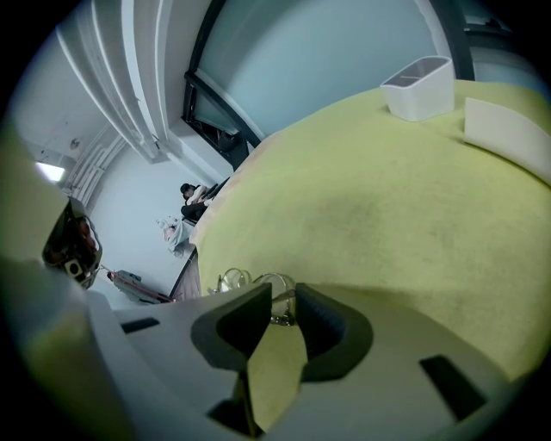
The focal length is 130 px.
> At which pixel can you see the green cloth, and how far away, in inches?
[388, 198], 4 inches
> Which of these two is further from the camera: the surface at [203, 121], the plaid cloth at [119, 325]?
not in frame
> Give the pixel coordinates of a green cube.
not in this picture
